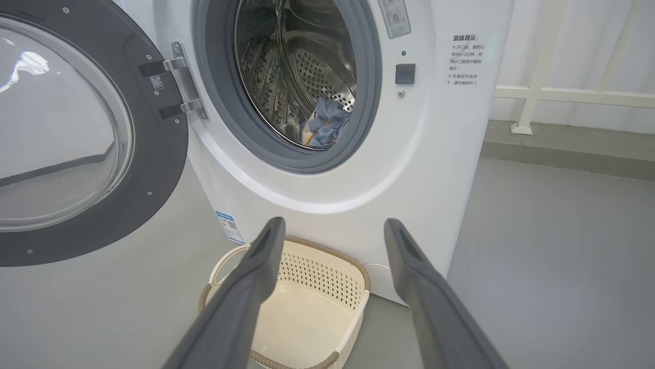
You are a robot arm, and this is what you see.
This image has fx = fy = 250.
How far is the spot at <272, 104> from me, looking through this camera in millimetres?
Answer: About 641 mm from the camera.
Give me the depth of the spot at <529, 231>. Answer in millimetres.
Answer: That's 648 mm.
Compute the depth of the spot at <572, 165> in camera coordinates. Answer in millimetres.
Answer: Roughly 856 mm from the viewpoint.
